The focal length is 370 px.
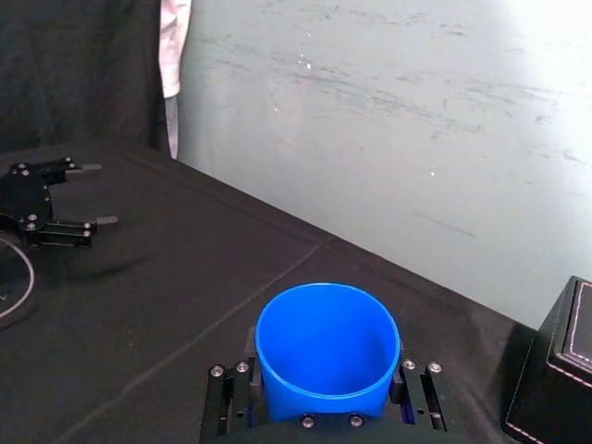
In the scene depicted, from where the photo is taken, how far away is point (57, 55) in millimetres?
663

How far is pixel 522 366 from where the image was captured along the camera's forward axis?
359mm

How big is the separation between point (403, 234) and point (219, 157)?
0.581 meters

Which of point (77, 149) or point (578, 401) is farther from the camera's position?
point (77, 149)

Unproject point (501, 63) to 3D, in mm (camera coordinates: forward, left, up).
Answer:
(553, -310, 252)

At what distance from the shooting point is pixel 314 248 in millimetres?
504

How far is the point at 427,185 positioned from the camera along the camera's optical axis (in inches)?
27.23

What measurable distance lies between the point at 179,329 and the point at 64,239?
13.5 cm

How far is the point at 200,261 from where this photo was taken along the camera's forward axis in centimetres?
45.2

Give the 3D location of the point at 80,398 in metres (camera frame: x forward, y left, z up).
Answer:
(0.287, 0.175, -0.135)

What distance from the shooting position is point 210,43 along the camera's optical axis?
0.932 meters

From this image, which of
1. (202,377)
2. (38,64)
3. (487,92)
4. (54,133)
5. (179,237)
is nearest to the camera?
(202,377)

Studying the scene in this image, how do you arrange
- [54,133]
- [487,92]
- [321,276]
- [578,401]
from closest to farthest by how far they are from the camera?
[578,401]
[321,276]
[487,92]
[54,133]

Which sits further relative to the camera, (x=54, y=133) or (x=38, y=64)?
(x=54, y=133)

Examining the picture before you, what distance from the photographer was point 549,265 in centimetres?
60.2

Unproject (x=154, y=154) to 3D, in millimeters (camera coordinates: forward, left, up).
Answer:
(725, 291, 146)

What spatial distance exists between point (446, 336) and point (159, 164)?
1.882 feet

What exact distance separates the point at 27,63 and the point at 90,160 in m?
0.192

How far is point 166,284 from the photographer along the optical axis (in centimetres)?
41.1

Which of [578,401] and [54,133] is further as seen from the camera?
[54,133]

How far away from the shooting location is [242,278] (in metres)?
0.433

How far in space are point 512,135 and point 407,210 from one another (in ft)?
0.756

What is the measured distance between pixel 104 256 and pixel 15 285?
0.090 metres
